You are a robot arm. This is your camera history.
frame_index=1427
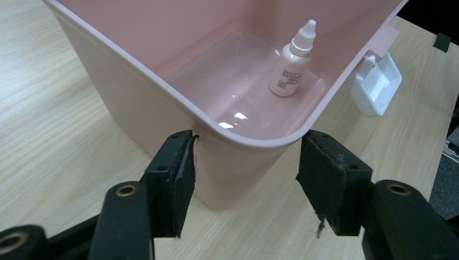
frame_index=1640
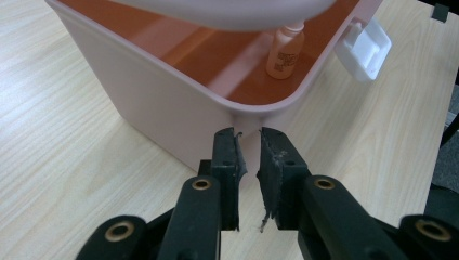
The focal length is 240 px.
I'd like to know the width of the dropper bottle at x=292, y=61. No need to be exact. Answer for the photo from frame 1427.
about 3 centimetres
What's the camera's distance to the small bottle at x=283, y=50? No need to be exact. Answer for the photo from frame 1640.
about 24 centimetres
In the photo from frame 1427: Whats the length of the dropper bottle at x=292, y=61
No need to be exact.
about 8 centimetres
